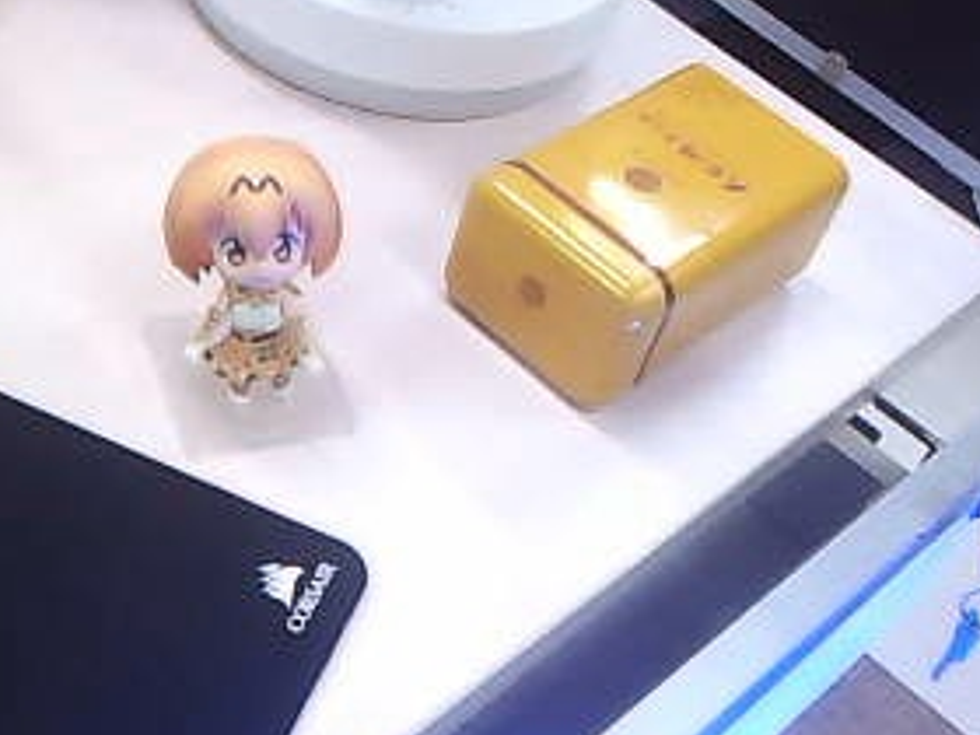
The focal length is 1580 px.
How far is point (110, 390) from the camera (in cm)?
54.0
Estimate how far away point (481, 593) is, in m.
0.514
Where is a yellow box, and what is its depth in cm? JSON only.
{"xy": [621, 239], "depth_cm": 55.0}
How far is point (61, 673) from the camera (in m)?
0.461
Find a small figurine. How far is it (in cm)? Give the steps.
Pixel: (257, 222)
Opposite edges: (234, 142), (289, 384)
Size in pixels = sqrt((289 - 234)^2 + (384 - 142)^2) = 248 px
Real size: about 8.2 cm
Distance = focal length * real size / size in pixels = 1580 * 8.2 / 248 = 52.2 cm
